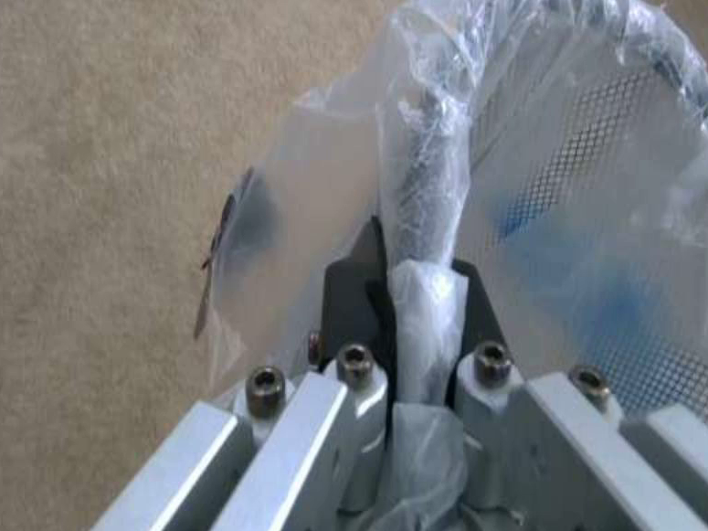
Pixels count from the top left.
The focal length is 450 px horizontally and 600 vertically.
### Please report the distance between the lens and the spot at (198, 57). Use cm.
50.8 centimeters.

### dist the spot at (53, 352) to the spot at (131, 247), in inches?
3.7 inches.

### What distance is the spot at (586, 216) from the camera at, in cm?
20.3 centimeters.

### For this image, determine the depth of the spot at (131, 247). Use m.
0.424 meters.

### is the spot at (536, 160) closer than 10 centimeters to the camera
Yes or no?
No.

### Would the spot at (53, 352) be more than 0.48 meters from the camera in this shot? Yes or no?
No.

